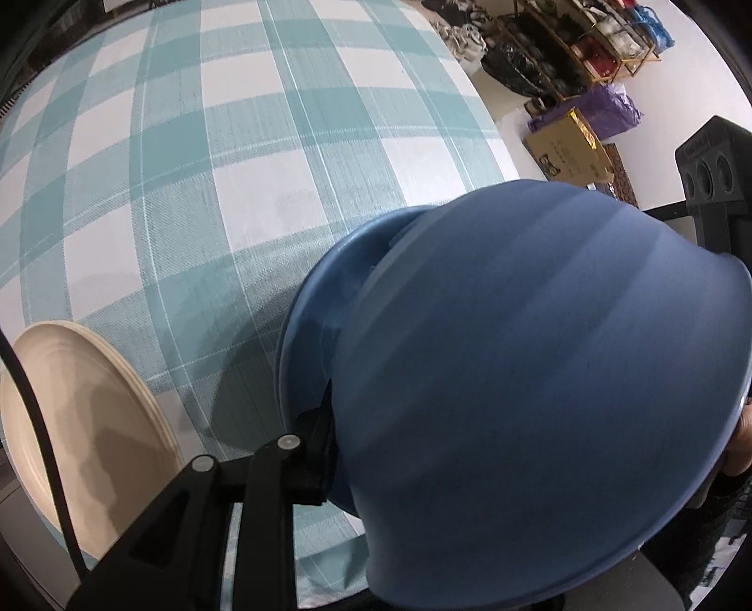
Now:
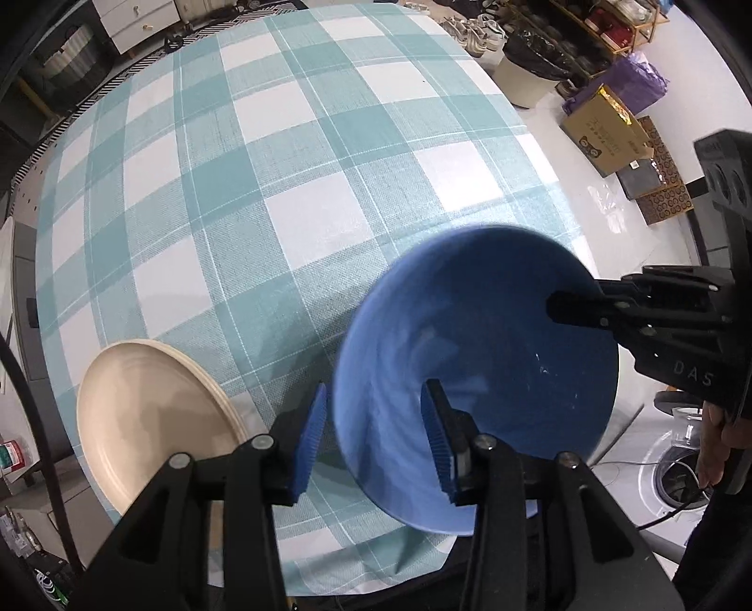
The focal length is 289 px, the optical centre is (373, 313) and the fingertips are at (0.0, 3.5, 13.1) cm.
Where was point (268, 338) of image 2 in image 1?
[200, 328]
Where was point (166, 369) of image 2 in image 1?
[88, 358]
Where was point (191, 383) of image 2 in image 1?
[113, 377]
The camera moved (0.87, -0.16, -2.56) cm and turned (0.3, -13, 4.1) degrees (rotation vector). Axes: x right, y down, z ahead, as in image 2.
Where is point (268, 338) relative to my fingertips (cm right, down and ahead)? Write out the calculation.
Same point in image 1: (200, 328)
Lens distortion: too large to triangulate
Depth by eye: about 21.9 cm
Right of the camera: about -8.3 cm
Down from the camera: about 2.0 cm
Offset = (right, down, depth) - fingertips = (-8.3, 2.0, 21.9) - (0.0, 3.5, 13.1) = (-8.3, -1.5, 8.8) cm
If I closed now, would that point be between the fingertips? no
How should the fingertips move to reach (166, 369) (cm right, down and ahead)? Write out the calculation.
Same point in image 1: (88, 358)
Lens distortion: too large to triangulate
Depth by eye: about 18.5 cm
Right of the camera: about -16.5 cm
Down from the camera: about 4.5 cm
Offset = (right, down, depth) - fingertips = (-16.5, 4.5, 18.5) - (0.0, 3.5, 13.1) = (-16.5, 1.0, 5.4) cm
If I closed now, would that point be between the fingertips? no
